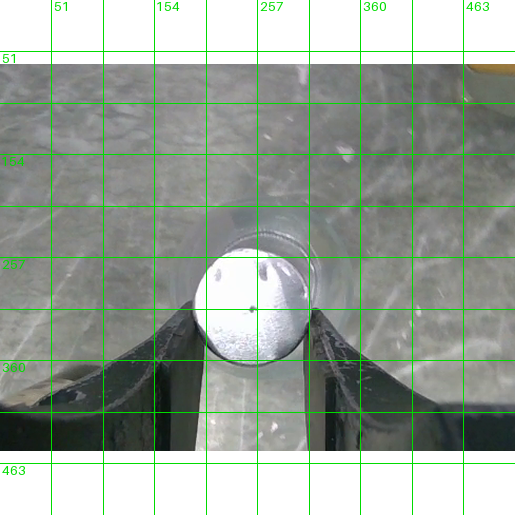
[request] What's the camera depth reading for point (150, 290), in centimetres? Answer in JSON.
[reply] {"answer_cm": 37}
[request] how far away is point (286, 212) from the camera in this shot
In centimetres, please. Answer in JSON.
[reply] {"answer_cm": 36}
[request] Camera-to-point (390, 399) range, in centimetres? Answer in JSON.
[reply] {"answer_cm": 7}
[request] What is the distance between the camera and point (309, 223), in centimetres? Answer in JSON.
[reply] {"answer_cm": 36}
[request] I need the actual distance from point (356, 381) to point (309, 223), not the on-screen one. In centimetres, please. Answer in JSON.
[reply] {"answer_cm": 28}
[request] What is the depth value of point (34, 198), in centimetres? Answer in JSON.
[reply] {"answer_cm": 38}
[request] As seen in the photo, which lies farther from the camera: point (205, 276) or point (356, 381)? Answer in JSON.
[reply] {"answer": "point (205, 276)"}
